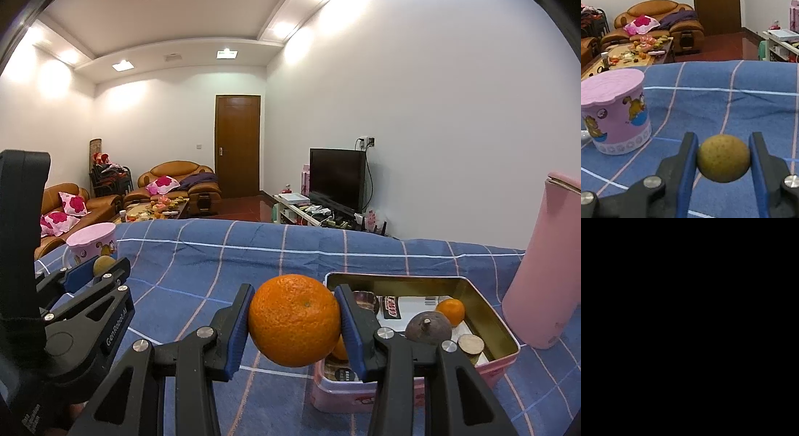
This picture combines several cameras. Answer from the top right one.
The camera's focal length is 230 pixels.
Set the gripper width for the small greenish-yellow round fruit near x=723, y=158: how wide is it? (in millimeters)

26 millimeters

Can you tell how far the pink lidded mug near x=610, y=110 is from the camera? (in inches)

8.9 inches

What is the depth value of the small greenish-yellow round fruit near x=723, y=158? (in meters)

0.102 meters

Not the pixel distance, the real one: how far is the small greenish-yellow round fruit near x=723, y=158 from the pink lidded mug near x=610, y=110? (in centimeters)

17.6 centimeters

